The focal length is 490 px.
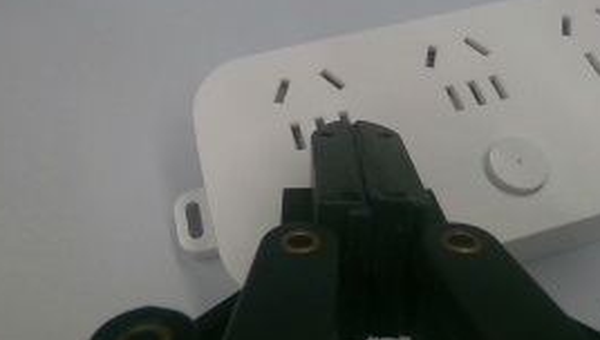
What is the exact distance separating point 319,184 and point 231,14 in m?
0.121

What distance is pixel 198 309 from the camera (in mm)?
135

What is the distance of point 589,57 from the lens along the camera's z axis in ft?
0.434

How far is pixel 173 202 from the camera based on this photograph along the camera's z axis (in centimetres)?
14.7

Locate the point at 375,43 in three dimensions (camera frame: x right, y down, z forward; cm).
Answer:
(2.1, -3.5, 13.4)

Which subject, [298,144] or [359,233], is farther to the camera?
[298,144]

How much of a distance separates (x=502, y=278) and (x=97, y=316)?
0.361ft

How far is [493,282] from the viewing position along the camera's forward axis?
62 millimetres

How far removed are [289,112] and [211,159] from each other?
23 mm

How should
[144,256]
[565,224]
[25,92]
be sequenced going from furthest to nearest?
[25,92]
[144,256]
[565,224]

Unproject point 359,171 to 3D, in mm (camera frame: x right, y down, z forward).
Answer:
(10, 0, 83)

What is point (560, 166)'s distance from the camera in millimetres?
117

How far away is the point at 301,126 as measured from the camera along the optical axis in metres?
0.122

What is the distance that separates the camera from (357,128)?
0.097 m

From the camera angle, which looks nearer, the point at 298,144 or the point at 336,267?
the point at 336,267

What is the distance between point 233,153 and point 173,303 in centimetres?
4.7

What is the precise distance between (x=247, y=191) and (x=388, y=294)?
48 millimetres

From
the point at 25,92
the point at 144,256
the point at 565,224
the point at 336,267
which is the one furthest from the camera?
the point at 25,92

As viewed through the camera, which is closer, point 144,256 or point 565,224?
point 565,224

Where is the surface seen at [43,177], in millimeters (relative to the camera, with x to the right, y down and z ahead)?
(-79, 2, 151)

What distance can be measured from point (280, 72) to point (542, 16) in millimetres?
78

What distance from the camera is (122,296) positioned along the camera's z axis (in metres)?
0.136

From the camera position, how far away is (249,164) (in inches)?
4.64
